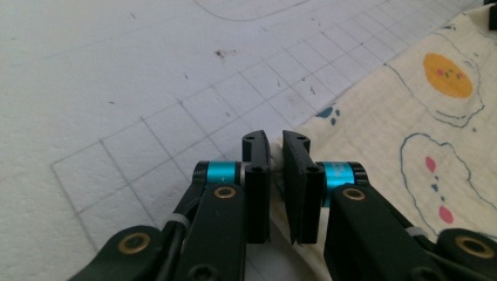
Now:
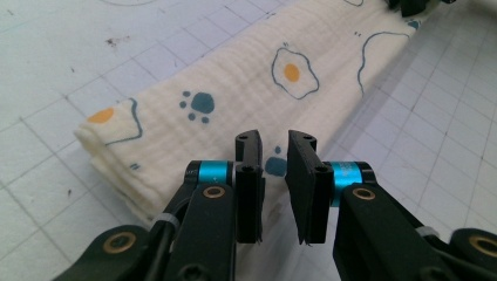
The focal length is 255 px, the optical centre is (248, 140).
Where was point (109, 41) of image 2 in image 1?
[218, 53]
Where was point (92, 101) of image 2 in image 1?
[203, 110]
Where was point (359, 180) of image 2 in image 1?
on the gripper
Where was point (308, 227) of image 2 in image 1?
on the gripper
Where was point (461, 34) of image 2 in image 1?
out of view
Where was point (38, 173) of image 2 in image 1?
[157, 176]
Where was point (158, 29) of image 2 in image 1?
[262, 47]
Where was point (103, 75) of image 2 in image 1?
[213, 85]
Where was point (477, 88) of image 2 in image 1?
out of view
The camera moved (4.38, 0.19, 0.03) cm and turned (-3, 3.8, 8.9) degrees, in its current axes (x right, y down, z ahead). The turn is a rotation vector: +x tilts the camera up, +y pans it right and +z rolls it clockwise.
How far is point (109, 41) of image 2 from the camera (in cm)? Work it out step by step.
Same point in image 1: (218, 53)
Lens distortion: small
Corrected for the turn = (218, 53) rotated by (3, -3.8, -8.9) degrees = (185, 44)
Shift in x = 185 - 109 = 76 px
Pixels from centre = 185 - 248 = -63 px
Depth = (focal length × move right - pixels from centre × move ahead) / shift = (255 × 4.38 - (-63) × 0.03) / 76 = (1116.9 - (-1.89)) / 76 = 1118.79 / 76 = 14.7 cm
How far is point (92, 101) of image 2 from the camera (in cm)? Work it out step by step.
Same point in image 1: (203, 110)
Lens distortion: small
Corrected for the turn = (203, 110) rotated by (3, -3.8, -8.9) degrees = (180, 105)
Shift in x = 180 - 92 = 88 px
Pixels from centre = 180 - 248 = -68 px
Depth = (focal length × move right - pixels from centre × move ahead) / shift = (255 × 4.38 - (-68) × 0.03) / 88 = (1116.9 - (-2.04)) / 88 = 1118.94 / 88 = 12.7 cm
